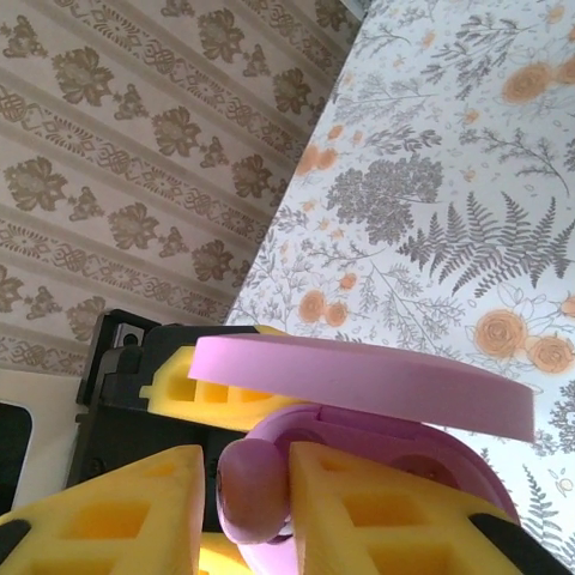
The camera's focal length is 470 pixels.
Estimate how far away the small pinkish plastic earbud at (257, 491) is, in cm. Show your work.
Physical span ≈ 1.3 cm
Edges: (217, 491), (288, 491)
Span in the image = 288 − 217 = 71 px
Distance from the camera = focal length × physical span / span in the image = 470 × 1.3 / 71 = 8.6 cm
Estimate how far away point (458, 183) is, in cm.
45.5
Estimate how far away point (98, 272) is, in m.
0.641
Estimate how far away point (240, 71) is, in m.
0.658
